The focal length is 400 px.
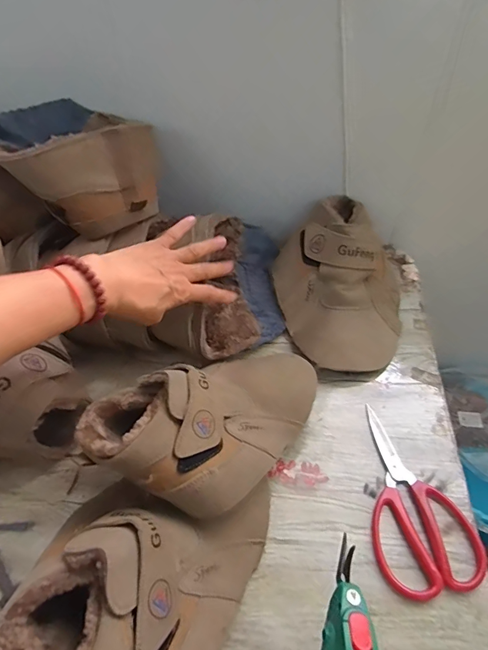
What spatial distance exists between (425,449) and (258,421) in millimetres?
197

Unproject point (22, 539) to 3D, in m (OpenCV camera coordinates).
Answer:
(-0.225, 0.217, 0.408)

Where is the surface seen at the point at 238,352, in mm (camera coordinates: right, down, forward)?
(-7, 37, 529)

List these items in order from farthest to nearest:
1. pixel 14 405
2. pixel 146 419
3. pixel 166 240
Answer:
pixel 166 240 → pixel 14 405 → pixel 146 419

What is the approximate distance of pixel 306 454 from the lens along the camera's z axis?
459 mm

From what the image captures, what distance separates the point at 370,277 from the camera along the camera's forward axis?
1.824 feet

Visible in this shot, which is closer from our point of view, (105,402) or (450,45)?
(105,402)

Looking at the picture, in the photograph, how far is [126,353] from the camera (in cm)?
53.1

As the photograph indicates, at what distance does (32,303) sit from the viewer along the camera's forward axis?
30.4 cm

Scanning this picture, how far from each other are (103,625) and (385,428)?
0.340 m

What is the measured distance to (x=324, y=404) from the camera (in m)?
0.496

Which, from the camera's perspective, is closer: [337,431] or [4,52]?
[337,431]

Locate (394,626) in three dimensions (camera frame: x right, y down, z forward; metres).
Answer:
(0.133, 0.266, 0.356)

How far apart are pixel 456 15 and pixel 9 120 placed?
56.2cm

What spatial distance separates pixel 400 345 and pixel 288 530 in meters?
0.286

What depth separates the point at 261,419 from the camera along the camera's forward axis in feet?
1.405

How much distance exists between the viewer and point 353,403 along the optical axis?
496mm

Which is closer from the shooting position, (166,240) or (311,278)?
(166,240)

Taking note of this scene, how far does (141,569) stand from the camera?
30.9 cm

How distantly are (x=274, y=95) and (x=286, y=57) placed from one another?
57 mm

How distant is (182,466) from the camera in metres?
0.348

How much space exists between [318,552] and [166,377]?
228mm

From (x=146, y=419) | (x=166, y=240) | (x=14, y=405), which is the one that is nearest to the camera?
(x=146, y=419)
